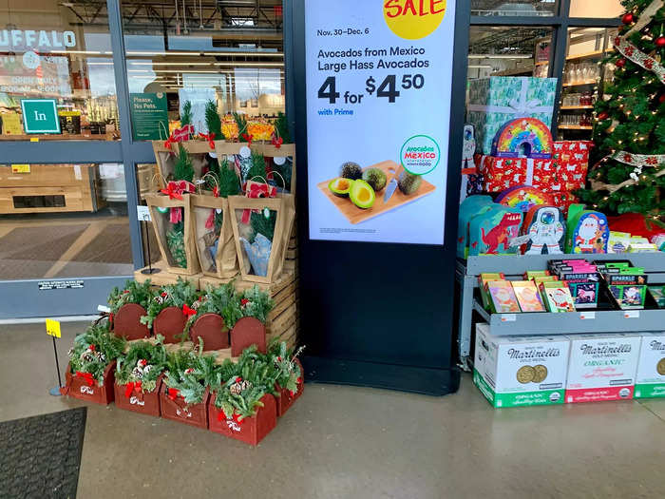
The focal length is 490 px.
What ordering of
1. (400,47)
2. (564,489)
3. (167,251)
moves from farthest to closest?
1. (167,251)
2. (400,47)
3. (564,489)

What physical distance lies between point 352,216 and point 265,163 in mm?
581

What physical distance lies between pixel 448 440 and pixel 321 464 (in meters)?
0.65

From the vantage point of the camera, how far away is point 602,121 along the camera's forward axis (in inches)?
139

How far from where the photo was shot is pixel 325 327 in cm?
290

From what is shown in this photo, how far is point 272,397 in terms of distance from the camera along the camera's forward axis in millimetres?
2432

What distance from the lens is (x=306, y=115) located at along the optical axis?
2.63 meters

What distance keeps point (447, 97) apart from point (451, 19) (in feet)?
1.20

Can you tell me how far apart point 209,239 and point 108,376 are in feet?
3.03

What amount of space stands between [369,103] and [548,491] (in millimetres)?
1990

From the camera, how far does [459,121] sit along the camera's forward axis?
2.49m

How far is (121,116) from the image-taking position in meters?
3.65

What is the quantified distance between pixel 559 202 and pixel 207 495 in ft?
9.79

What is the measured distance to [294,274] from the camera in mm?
3016

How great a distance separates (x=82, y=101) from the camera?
375 cm

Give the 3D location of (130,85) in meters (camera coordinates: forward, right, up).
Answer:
(3.65, -1.51, 1.23)

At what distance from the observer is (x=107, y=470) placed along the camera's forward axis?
2186 millimetres

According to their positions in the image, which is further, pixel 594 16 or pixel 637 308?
pixel 594 16

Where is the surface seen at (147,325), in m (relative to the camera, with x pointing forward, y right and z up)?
(2.74, -1.04, -0.43)

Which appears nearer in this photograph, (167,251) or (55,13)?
(167,251)

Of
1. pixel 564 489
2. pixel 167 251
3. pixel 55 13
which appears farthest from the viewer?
pixel 55 13

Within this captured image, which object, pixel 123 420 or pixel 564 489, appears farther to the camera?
pixel 123 420

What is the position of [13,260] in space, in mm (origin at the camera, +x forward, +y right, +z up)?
(4102, -2690, -96)
